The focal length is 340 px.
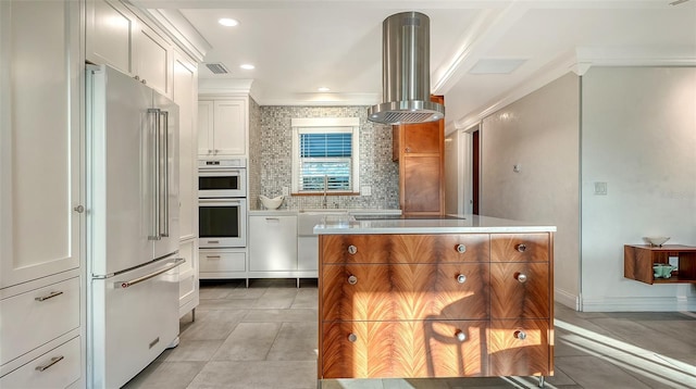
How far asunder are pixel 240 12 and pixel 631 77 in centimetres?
356

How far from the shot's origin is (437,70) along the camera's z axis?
382 cm

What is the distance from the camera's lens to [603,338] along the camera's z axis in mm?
2615

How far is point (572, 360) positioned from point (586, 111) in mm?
2260

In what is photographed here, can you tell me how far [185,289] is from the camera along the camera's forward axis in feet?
9.37

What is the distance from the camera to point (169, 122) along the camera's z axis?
228cm

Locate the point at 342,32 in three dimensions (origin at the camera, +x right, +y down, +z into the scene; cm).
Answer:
(-5, -137, 287)

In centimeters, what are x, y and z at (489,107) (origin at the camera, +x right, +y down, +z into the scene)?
(215, -133, 518)

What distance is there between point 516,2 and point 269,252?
346 centimetres

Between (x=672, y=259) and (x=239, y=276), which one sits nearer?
(x=672, y=259)

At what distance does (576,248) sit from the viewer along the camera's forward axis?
10.8ft

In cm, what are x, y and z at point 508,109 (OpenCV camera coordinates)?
(220, -117, 470)

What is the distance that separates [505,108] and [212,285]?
460 cm

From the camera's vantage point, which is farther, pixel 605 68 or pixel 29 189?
pixel 605 68

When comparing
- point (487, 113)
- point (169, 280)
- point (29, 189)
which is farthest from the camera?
point (487, 113)

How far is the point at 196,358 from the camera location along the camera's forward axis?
2.32 metres

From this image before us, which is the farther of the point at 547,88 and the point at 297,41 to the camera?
the point at 547,88

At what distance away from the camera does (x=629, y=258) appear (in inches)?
125

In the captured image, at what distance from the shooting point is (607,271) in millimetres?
3264

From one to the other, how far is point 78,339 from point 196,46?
2397 millimetres

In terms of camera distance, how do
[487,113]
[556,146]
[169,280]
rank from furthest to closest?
[487,113], [556,146], [169,280]

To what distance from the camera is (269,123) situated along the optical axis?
480 cm

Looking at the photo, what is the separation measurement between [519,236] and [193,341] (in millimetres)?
2401
